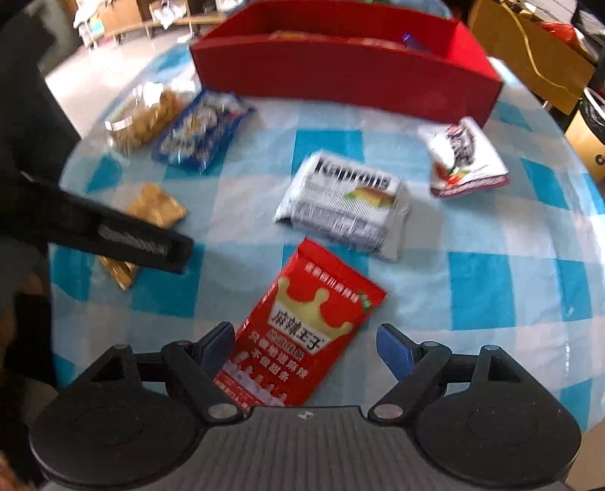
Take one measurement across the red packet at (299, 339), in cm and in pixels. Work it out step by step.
Real size ≈ 5.6 cm
Opposite edges: (255, 307), (332, 363)
Apparent size = √((332 - 255)² + (363 - 307)²) = 95 px
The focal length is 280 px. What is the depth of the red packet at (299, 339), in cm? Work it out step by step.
Depth = focal length × real size / apparent size = 280 × 5.6 / 95 = 16.5 cm
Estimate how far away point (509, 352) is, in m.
0.149
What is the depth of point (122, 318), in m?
0.172
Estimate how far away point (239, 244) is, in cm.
18.8
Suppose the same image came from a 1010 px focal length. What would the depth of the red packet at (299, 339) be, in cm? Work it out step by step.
Depth = focal length × real size / apparent size = 1010 × 5.6 / 95 = 59.5 cm
